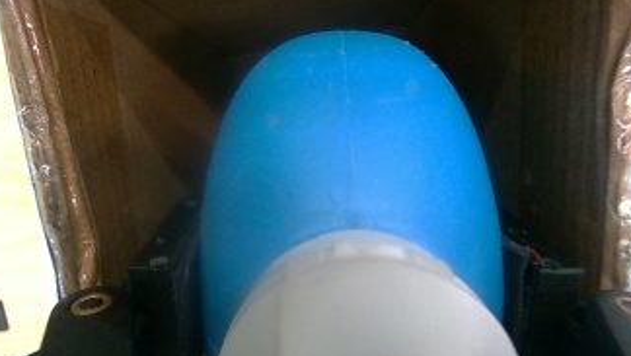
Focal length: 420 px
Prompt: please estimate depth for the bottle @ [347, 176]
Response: 0.066 m

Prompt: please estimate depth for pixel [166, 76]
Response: 0.127 m

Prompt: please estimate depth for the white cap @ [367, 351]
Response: 0.050 m

